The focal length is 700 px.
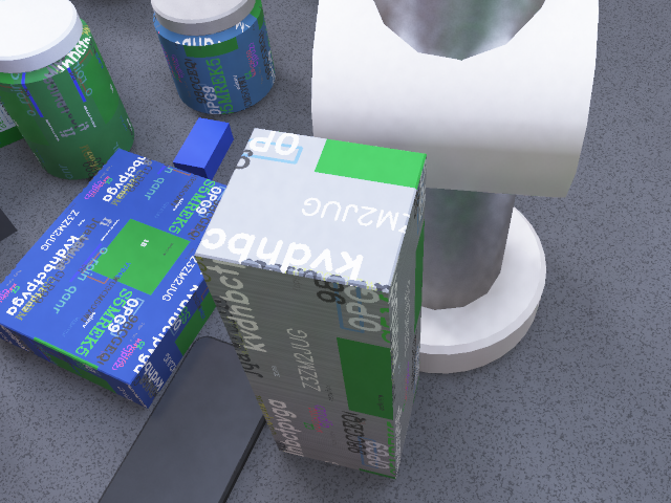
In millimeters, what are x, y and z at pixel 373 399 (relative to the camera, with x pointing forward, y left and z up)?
(326, -18, -69)

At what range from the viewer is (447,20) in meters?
0.28

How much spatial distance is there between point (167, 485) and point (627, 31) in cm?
54.5

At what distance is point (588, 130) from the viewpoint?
22.30 inches

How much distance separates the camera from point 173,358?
46.6 centimetres

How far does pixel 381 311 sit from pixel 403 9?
0.12 metres

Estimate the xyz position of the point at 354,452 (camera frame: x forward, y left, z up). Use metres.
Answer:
(0.396, -0.011, -0.114)

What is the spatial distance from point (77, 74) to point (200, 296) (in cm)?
18.7

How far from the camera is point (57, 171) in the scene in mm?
568

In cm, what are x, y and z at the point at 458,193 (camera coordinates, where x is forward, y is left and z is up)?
(34.9, -6.2, 2.9)

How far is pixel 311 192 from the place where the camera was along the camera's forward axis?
0.27m

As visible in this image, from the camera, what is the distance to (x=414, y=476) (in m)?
0.42

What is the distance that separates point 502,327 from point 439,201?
0.12 meters

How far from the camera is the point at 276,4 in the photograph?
0.70m

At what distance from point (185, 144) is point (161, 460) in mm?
257

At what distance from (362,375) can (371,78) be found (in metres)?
0.13

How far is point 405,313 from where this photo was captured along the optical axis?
0.31 meters

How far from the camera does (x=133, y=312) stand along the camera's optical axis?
456 millimetres
